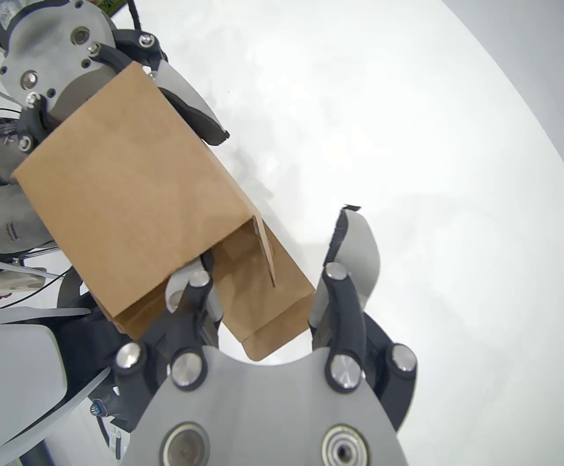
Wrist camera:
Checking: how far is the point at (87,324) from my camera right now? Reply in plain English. Close to 60.5 cm.
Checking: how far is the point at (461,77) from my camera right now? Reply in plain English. Close to 21.6 cm.
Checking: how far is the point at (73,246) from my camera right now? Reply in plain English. Close to 9.1 cm.
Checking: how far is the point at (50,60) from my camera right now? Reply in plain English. Close to 10.5 cm.
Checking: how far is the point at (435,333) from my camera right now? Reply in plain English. Close to 21.6 cm.
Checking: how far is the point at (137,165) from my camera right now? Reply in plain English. Close to 9.1 cm.
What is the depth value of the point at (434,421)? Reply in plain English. It's roughly 20.8 cm from the lens.
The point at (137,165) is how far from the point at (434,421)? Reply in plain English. About 37.2 cm apart.
